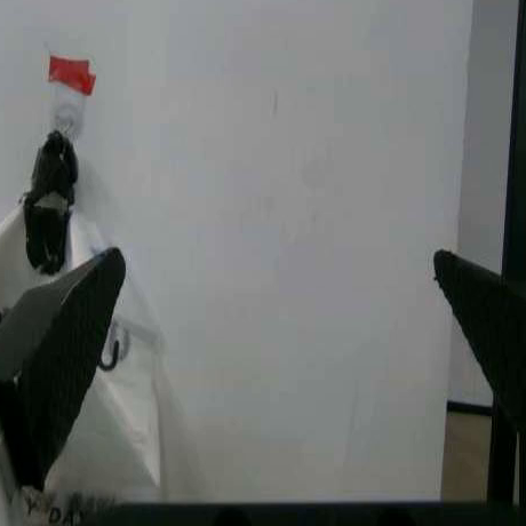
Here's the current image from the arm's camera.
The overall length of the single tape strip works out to 2.4in.
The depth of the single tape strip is 18.5in.
